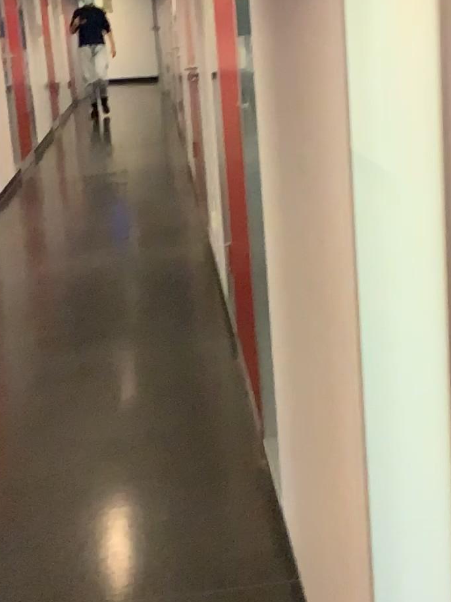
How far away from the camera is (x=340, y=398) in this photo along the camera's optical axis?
1.79m

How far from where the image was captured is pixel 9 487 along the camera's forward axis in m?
3.32

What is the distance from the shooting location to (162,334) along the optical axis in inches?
183

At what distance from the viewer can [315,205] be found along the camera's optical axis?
1.76 m

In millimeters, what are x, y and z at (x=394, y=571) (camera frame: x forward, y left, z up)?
(1382, -219, -347)

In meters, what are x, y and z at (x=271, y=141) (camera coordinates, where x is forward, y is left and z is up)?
(1.93, -0.08, 0.30)

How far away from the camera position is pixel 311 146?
172 centimetres

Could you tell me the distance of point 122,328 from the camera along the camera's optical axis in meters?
4.73

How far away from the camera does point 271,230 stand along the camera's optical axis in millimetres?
2051

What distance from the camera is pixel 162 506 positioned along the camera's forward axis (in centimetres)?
313

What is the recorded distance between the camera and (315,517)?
86.3 inches
